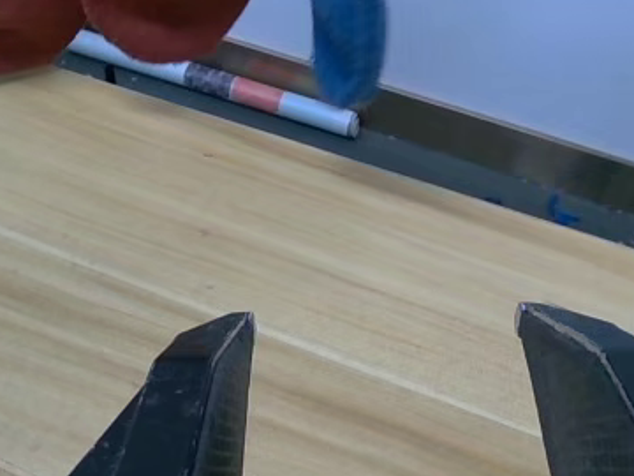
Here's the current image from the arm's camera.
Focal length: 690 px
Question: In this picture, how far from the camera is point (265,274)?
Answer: About 26.7cm.

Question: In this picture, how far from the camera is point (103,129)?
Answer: About 30.3cm.

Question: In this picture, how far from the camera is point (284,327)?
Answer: About 25.4cm.

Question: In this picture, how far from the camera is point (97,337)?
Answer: About 24.1cm.

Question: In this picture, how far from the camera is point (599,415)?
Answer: About 7.4cm.

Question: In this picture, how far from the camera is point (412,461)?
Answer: About 22.5cm.

